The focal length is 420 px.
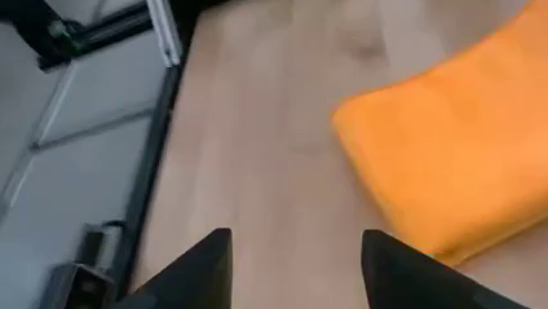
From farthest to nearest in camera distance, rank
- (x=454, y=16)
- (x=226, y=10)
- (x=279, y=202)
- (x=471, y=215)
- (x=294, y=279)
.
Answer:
(x=226, y=10) → (x=454, y=16) → (x=279, y=202) → (x=294, y=279) → (x=471, y=215)

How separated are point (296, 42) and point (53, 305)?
34.1cm

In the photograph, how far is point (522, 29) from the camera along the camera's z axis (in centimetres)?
33.8

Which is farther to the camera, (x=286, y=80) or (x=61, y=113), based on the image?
(x=61, y=113)

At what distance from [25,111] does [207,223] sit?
8.348 ft

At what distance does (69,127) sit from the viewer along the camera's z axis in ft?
6.867

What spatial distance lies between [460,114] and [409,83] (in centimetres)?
5.1

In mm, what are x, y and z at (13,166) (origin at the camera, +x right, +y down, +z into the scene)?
(-1316, 59, 2095)

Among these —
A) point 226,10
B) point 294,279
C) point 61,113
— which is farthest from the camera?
point 61,113

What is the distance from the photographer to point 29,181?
194.4 centimetres

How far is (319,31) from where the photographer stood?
0.460 m

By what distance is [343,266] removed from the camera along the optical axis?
0.919 feet

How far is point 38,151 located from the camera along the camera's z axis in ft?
6.858

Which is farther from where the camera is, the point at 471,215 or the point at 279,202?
the point at 279,202

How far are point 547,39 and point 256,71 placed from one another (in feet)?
0.871

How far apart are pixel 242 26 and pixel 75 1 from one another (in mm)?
3504

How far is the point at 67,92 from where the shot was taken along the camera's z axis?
92.90 inches

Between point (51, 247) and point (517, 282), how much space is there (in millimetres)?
1680

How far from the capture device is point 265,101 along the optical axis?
0.424 meters

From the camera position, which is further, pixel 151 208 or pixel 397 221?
pixel 151 208

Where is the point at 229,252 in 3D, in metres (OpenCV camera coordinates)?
(-0.010, 0.022, 0.093)

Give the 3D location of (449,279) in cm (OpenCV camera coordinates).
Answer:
(3.2, 2.3, 7.6)

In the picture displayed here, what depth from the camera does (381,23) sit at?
42.6 centimetres
